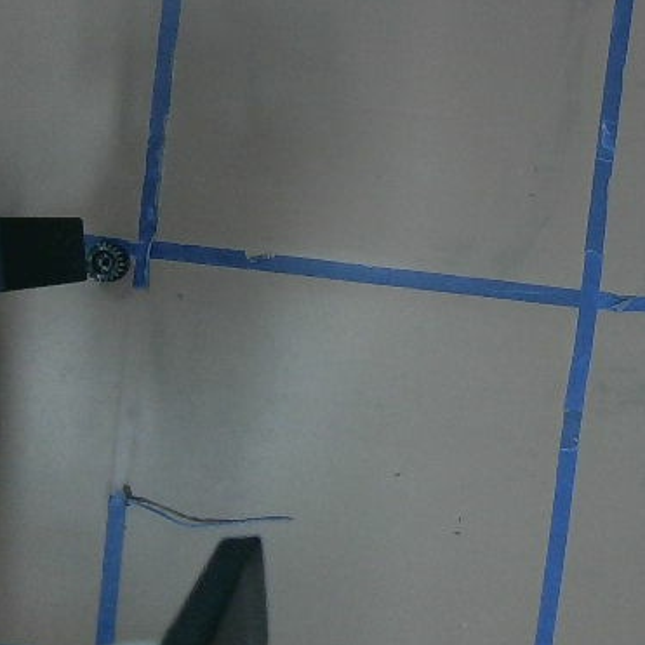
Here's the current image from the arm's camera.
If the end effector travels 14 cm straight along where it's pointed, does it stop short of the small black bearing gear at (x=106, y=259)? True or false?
True
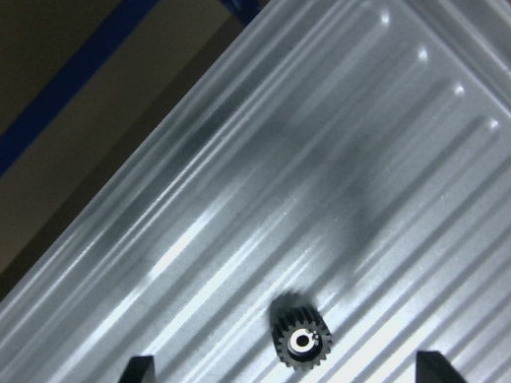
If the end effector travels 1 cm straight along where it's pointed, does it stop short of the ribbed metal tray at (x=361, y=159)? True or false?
True
